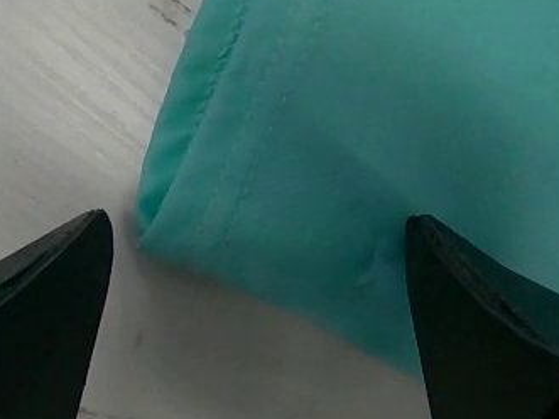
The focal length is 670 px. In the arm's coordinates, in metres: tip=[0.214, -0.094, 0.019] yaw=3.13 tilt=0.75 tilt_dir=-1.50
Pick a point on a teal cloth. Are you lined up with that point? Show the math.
Teal cloth: pixel (515, 0)
Where the gripper would land if it went straight down: (262, 219)
Error right in the image ~ 0.054 m
Error up in the image ~ 0.050 m
Image right, in the arm's axes = (cos(yaw), sin(yaw)) = (cos(3.13), sin(3.13)) = (-1.000, 0.012)
Image up, in the arm's axes = (-sin(yaw), cos(yaw)) = (-0.012, -1.000)
Move = error right * image right + error up * image up = 0.054 * (-1.000, 0.012) + 0.050 * (-0.012, -1.000) = (-0.055, -0.049) m
Target = tip + move = (0.214, -0.094) + (-0.055, -0.049) = (0.159, -0.143) m
Distance to move = sqrt((-0.055)**2 + (-0.049)**2) = 0.074 m
Lined up (within 0.02 m)? 0.074 >= 0.02, so no
